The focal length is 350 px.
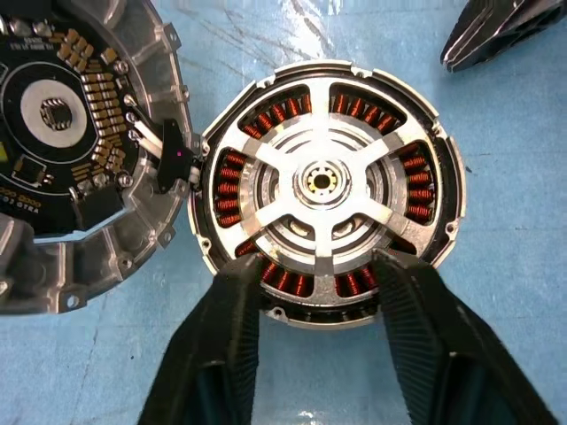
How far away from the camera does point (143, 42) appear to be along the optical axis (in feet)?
0.327

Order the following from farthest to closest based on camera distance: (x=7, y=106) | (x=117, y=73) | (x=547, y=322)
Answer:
(x=547, y=322)
(x=117, y=73)
(x=7, y=106)

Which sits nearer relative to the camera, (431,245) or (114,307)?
(431,245)

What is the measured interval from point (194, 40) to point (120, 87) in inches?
3.27

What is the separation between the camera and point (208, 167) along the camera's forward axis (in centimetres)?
12.7

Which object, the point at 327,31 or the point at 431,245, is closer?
the point at 431,245

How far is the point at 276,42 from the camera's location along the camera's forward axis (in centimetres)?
16.4

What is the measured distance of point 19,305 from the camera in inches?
3.02

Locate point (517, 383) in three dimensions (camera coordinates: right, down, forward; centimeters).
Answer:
(4.1, 3.0, 6.1)

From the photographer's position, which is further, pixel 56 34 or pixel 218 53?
pixel 218 53

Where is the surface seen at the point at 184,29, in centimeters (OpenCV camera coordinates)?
(-4.9, -9.2, 16.8)

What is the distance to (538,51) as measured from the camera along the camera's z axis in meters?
0.156

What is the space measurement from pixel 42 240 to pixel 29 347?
0.344 feet

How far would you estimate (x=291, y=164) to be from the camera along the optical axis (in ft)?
0.405

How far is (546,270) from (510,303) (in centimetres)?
2.0

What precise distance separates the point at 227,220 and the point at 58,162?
55 mm

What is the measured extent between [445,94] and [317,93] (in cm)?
6.8

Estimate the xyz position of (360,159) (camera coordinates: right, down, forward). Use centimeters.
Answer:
(2.6, -2.0, 12.0)

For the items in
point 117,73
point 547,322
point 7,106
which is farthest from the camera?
point 547,322

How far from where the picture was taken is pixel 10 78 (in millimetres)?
76

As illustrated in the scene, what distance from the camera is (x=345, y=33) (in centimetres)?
16.2

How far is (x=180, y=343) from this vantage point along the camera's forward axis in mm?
71

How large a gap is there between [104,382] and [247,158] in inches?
4.58
